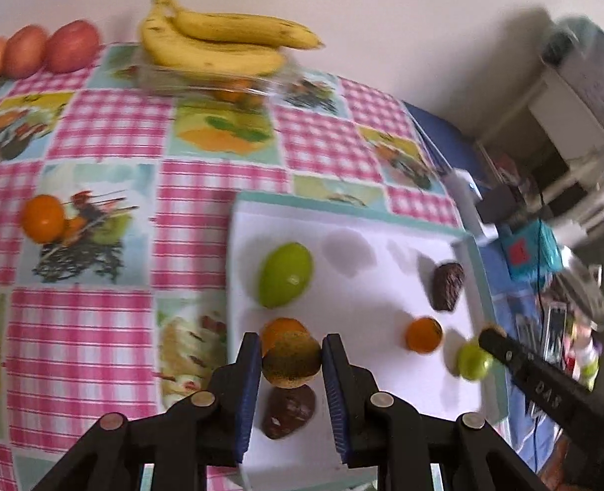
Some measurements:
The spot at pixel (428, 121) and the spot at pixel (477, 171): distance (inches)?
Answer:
approx. 5.5 inches
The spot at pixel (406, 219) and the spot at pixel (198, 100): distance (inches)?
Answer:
approx. 10.2 inches
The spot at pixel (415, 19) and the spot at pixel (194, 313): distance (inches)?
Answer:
approx. 20.6 inches
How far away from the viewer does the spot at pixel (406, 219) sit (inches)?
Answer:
approx. 12.0 inches
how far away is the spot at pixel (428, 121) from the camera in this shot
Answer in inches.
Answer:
approx. 20.5 inches
